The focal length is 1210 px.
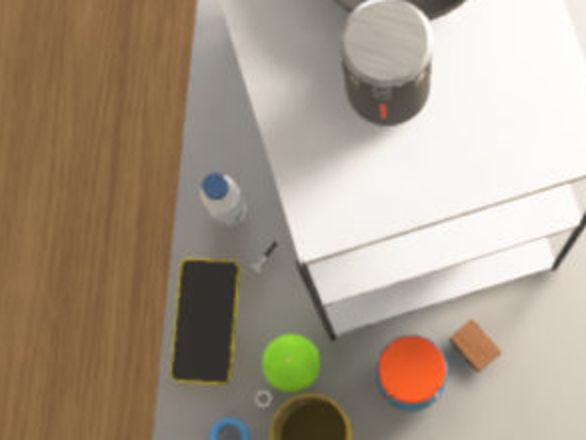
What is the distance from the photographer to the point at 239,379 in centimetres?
149.8

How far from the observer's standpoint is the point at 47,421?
231.9 centimetres

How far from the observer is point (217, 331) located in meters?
1.506

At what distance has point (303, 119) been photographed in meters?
1.059

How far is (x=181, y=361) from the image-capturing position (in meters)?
1.501

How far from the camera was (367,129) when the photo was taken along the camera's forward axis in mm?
1052

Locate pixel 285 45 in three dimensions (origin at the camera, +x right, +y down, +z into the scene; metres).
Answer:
(-0.006, -0.154, 1.075)

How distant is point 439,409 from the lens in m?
1.467

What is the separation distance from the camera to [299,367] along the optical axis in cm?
143.2

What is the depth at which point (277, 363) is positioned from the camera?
1.435 meters

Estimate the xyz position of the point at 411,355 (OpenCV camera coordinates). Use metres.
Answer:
(0.136, 0.155, 1.385)

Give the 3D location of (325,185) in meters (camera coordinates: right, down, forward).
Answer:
(0.028, -0.030, 1.044)
